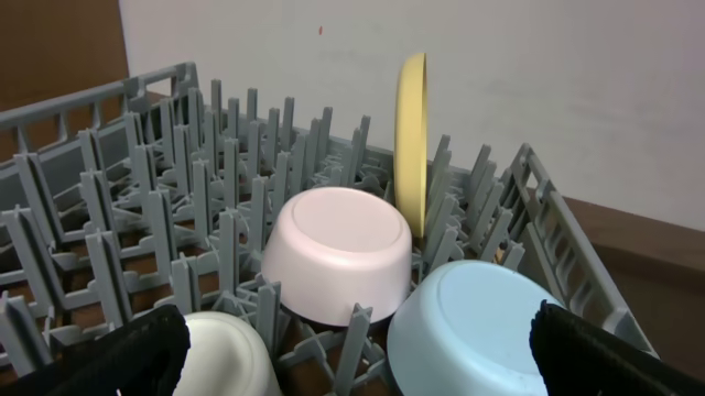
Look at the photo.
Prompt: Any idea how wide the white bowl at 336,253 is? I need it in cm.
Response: Approximately 10.1 cm

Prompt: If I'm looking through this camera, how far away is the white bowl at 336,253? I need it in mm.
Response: Approximately 228 mm

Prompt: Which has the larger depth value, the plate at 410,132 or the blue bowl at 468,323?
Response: The plate

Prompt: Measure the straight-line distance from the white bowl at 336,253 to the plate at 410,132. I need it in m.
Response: Approximately 0.116 m

